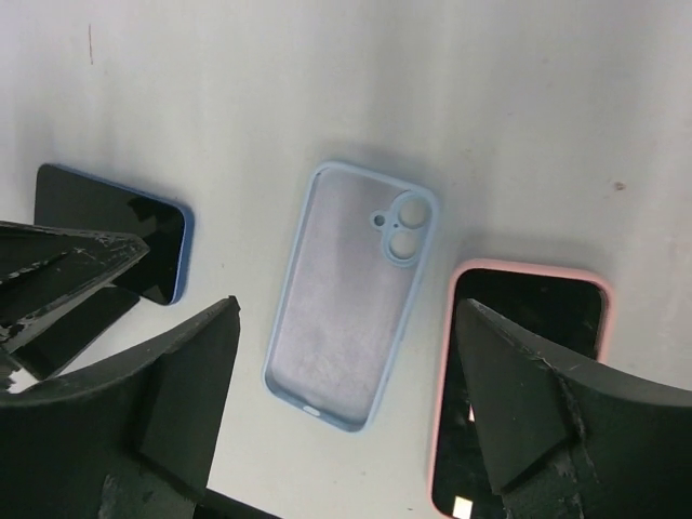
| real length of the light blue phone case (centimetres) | 15.6 |
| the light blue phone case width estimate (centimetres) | 7.9 |
